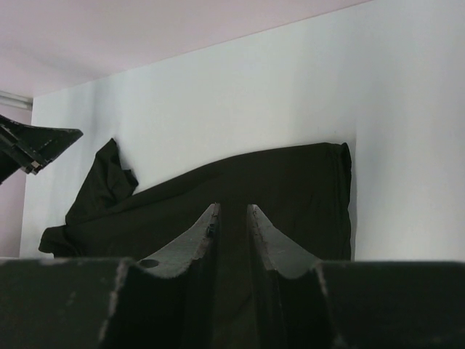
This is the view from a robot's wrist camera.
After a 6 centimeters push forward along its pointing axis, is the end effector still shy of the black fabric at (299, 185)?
yes
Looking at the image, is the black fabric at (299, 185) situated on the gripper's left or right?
right
